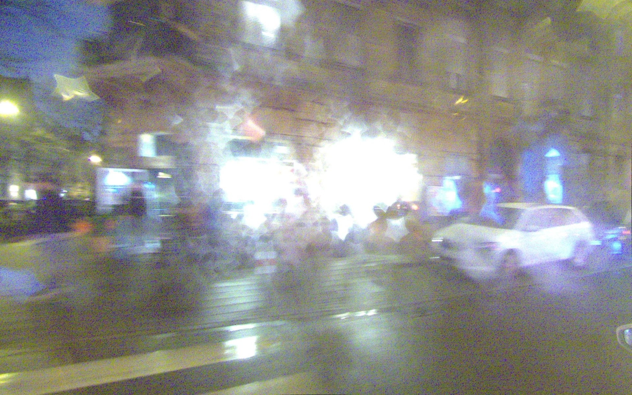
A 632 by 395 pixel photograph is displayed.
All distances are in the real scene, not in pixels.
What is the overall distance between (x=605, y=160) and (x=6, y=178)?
217 feet

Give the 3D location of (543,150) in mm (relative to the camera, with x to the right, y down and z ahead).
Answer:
(9833, -2092, 14178)

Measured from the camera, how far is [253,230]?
8.79 m

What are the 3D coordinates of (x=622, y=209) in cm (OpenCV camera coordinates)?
(942, 30, 1004)

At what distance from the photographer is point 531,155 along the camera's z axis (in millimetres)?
14417

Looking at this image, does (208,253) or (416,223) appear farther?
(416,223)

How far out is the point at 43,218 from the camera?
471cm

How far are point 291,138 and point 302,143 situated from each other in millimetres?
325

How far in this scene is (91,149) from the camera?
112 feet

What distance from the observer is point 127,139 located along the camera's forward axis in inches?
353

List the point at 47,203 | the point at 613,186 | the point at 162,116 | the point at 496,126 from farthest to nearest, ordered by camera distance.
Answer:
the point at 613,186 > the point at 496,126 > the point at 162,116 > the point at 47,203

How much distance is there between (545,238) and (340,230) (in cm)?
485

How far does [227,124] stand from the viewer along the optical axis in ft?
28.2

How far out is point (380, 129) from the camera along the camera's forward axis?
10.9 meters

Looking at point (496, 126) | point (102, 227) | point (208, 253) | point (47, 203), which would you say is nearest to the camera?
point (47, 203)

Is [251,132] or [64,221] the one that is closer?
[64,221]

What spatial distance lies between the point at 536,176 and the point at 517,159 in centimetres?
160

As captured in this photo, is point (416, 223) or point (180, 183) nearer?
point (180, 183)

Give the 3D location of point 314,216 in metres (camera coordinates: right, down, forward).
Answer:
(-0.11, 0.46, 9.62)

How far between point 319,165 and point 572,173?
13.5m

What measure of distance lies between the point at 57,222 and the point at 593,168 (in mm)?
21362

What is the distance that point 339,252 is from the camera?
5546mm

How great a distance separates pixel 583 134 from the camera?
633 inches
